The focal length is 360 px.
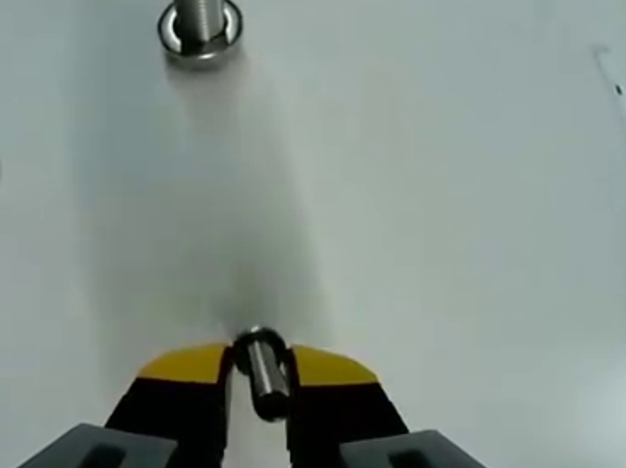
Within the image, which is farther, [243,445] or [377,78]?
[377,78]

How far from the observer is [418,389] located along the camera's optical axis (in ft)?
0.484

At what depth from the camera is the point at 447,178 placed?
0.158m

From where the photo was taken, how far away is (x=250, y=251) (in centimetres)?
13.7

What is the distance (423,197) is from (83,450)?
15.0 centimetres

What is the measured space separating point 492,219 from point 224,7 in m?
0.153

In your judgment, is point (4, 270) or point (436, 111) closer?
point (4, 270)

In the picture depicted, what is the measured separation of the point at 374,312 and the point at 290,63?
11.3cm

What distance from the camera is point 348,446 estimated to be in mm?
64

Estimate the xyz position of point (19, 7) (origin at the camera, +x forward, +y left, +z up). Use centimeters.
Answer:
(11.9, 15.8, 12.5)

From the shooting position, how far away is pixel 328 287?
0.467ft

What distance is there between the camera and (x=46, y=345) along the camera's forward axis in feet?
0.378

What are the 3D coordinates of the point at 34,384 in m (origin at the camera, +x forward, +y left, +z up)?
(0.112, 0.115, -0.071)

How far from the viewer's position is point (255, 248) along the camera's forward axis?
137 mm

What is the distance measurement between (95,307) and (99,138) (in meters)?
0.071

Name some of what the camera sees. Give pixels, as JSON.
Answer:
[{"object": "small bolt", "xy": [262, 377]}]

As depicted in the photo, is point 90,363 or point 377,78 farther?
point 377,78

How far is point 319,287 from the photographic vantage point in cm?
14.2
